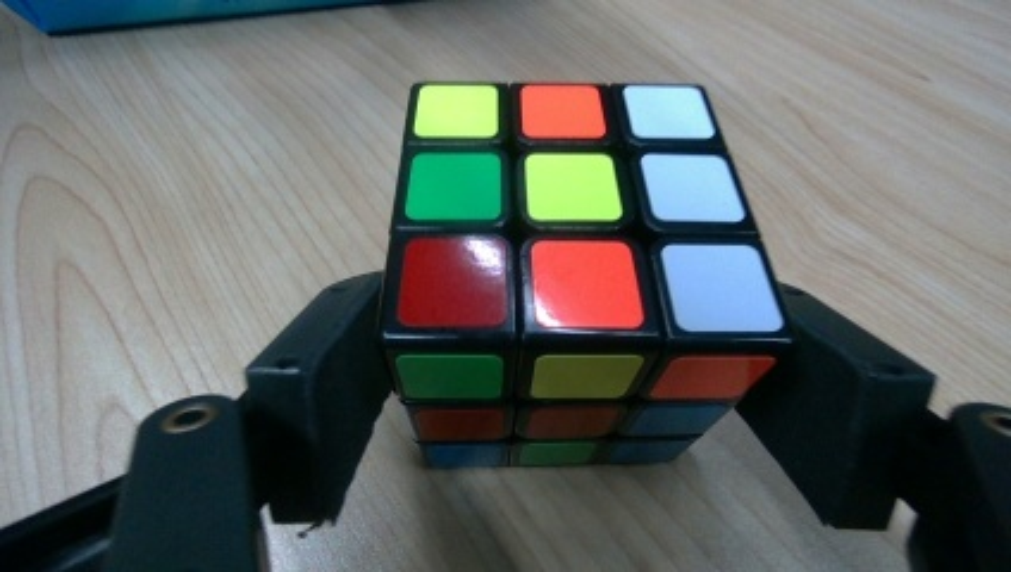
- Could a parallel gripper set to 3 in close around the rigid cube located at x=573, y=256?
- Yep
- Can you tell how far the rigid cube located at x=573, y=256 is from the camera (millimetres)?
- 65 mm
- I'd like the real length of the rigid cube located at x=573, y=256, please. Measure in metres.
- 0.072 m
